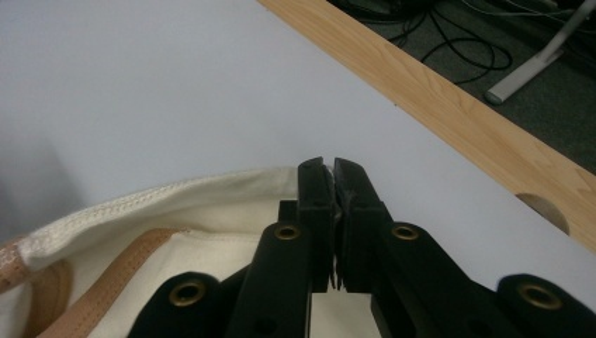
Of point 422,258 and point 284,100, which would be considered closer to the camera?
point 422,258

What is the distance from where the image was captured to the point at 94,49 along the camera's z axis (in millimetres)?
312

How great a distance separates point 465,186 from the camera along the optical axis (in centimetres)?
24.5

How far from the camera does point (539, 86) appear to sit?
1.248 m

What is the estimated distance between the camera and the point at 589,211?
0.855 ft

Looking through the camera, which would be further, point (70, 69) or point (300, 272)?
point (70, 69)

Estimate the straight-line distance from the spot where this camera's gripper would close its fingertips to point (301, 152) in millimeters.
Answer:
143

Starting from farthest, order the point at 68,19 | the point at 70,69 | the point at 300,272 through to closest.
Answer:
the point at 68,19 > the point at 70,69 > the point at 300,272

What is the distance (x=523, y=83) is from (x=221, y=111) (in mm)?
1378

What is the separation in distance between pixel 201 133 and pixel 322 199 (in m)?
0.202

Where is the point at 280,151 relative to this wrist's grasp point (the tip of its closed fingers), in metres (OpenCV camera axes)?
(-0.023, -0.023, 0.141)

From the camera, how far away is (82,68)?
11.72 inches

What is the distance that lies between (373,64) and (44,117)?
329mm

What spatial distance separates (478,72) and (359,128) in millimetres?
1295

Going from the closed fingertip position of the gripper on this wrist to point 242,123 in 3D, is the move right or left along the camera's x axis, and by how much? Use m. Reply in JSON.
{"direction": "left", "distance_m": 0.057}

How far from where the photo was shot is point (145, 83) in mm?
290

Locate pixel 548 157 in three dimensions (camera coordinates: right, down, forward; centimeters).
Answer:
(24.2, -1.2, 29.0)

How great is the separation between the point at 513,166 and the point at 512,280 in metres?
0.275

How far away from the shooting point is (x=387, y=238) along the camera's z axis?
0.070 m

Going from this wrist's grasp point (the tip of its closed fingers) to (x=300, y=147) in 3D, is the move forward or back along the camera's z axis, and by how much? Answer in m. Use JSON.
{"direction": "forward", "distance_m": 0.144}

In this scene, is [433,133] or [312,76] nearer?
[433,133]

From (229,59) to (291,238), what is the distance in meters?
0.282

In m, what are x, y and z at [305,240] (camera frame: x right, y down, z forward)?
(0.002, 0.016, 0.070)

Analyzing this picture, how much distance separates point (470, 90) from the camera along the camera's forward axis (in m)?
1.220

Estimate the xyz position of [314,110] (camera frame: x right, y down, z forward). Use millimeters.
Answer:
(16, -54, 279)

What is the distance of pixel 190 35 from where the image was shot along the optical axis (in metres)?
0.330

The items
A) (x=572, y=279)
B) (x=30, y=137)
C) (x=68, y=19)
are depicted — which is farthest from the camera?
(x=68, y=19)
